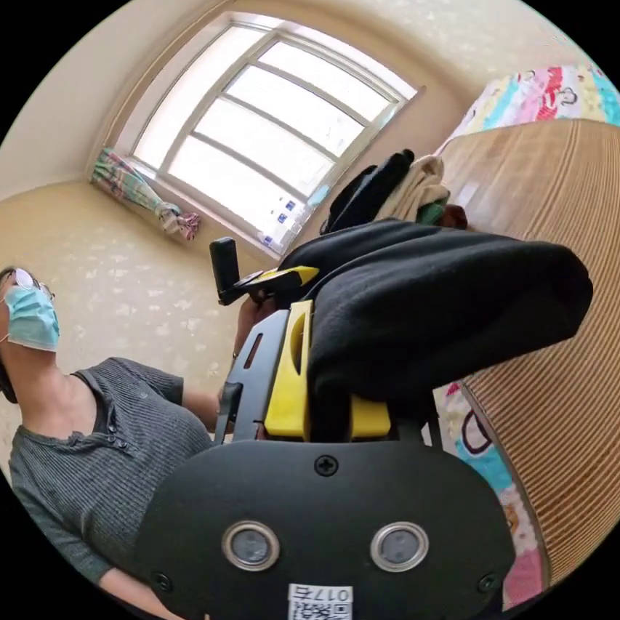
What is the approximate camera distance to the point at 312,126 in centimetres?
119.4

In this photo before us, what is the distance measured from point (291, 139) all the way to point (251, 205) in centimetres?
61.1

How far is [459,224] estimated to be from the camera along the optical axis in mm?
398

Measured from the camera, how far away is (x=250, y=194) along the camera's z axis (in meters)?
1.451

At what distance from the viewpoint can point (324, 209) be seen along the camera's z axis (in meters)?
1.388

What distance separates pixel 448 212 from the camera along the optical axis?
0.389 meters

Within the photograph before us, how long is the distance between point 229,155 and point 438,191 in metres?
1.674

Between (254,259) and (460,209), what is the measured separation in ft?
4.850

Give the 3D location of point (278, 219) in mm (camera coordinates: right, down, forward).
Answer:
(-258, -707, 1505)

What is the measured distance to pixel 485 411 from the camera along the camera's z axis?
0.203m

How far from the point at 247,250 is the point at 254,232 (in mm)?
158

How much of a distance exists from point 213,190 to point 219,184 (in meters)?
0.071

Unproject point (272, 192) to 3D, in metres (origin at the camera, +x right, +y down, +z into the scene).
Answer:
(-0.306, -0.909, 1.430)

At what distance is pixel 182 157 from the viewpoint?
4.372ft

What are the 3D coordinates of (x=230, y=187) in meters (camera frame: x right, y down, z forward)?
(-0.669, -0.989, 1.440)

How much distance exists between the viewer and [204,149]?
4.287 ft

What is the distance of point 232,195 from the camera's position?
1464 millimetres
